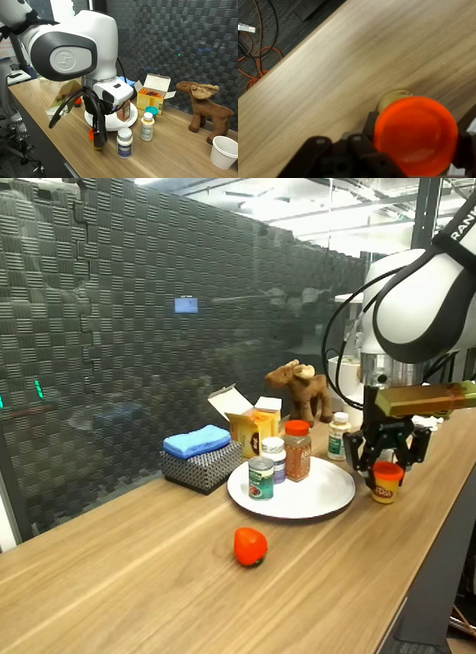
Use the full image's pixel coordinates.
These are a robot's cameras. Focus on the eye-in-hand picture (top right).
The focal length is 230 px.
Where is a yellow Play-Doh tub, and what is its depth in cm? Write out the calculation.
Pixel: (412, 126)
Edges: (375, 121), (455, 150)
Size in the image = √((455 - 375)² + (150 - 121)²) = 85 px
Real size ≈ 4.9 cm
Depth = focal length · real size / size in the image = 230 · 4.9 / 85 = 13.3 cm
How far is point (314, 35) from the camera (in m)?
0.176
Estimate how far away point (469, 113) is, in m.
0.188
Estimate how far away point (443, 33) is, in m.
0.173
